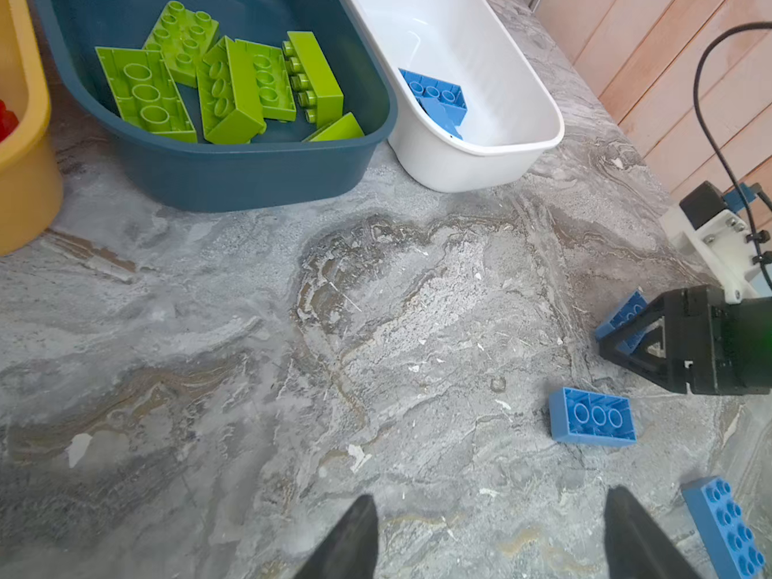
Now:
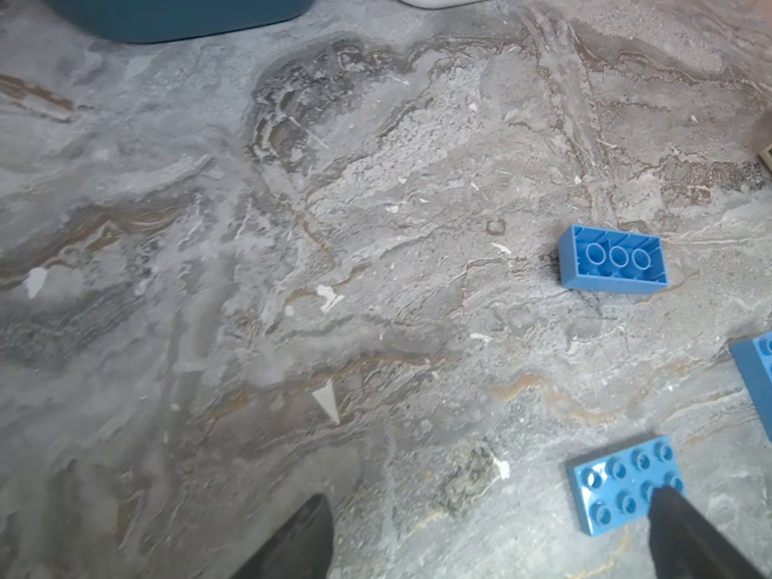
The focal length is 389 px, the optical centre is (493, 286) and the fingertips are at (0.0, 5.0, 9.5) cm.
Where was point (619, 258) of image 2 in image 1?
[599, 416]
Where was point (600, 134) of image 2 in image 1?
[574, 301]
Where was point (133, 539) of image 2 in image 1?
out of view
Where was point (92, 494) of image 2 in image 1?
out of view
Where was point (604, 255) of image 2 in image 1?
[588, 414]
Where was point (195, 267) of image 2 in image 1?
[237, 429]
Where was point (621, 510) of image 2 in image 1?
out of view
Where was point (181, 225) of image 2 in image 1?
[227, 386]
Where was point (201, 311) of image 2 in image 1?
[240, 476]
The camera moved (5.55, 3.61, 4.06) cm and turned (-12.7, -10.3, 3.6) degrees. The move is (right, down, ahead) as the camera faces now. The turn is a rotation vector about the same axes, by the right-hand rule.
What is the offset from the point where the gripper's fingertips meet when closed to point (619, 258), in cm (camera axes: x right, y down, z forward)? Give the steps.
Match in image 1: (599, 416)
Lens distortion: small, but non-square pixels can throw off triangulation
Depth by eye ≈ 24.3 cm
Right of the camera ≈ 7.9 cm
Down from the camera ≈ -1.6 cm
From the fingertips = (right, down, depth) - fingertips = (7.9, -1.6, 24.3) - (0.0, 5.0, 9.5) = (7.9, -6.6, 14.8) cm
Is that point where the fingertips would close? no
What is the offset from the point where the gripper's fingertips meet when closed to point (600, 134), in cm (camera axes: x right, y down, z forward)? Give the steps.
Match in image 1: (574, 301)
Lens distortion: small, but non-square pixels can throw off triangulation
Depth by eye ≈ 29.4 cm
Right of the camera ≈ 8.1 cm
Down from the camera ≈ -10.8 cm
From the fingertips = (right, down, depth) - fingertips = (8.1, -10.8, 29.4) - (0.0, 5.0, 9.5) = (8.1, -15.8, 19.9) cm
Is that point where the fingertips would close? no
